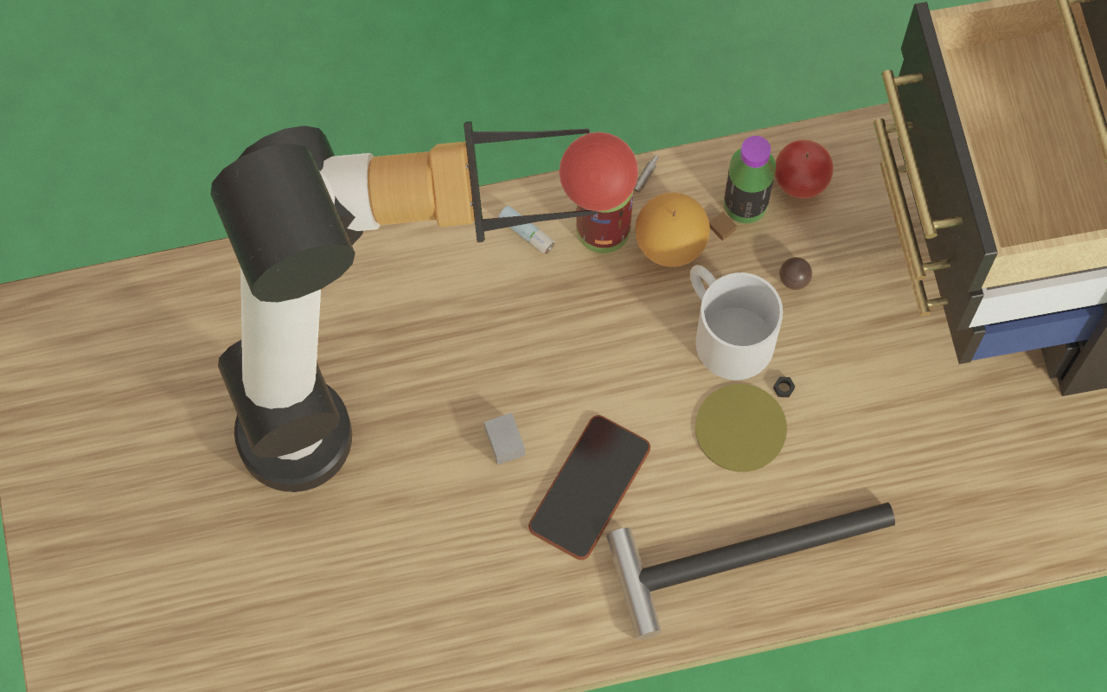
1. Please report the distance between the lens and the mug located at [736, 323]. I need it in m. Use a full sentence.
In this image, the depth of the mug located at [736, 323] is roughly 2.36 metres.
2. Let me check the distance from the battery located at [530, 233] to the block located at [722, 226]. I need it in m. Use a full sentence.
Taking depth into account, the battery located at [530, 233] and the block located at [722, 226] are 0.21 metres apart.
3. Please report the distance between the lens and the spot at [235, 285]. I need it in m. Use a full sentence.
In camera coordinates, the spot at [235, 285] has a depth of 2.38 metres.
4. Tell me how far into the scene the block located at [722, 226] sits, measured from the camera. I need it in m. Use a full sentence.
The depth at the block located at [722, 226] is 2.39 metres.
